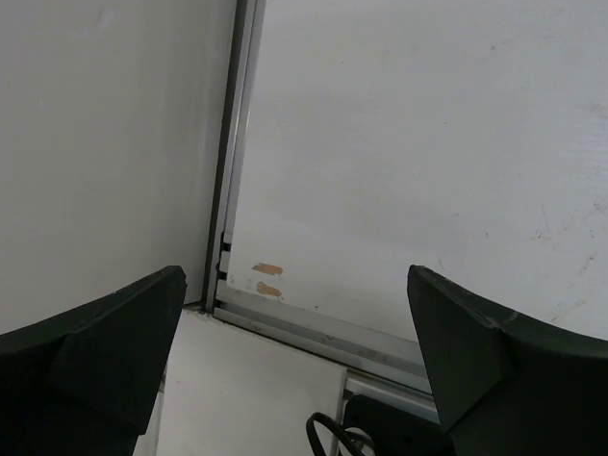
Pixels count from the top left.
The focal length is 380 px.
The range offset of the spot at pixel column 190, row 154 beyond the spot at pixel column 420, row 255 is 13.9 centimeters.
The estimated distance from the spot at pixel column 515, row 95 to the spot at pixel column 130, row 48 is 30.9 centimeters.
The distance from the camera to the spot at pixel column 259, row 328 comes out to 34.9 centimeters.
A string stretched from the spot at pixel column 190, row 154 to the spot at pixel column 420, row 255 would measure 26.6 centimeters.
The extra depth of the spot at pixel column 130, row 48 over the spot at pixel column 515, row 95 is 9.1 centimeters.
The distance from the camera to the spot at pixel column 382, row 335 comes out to 28.0 centimeters.
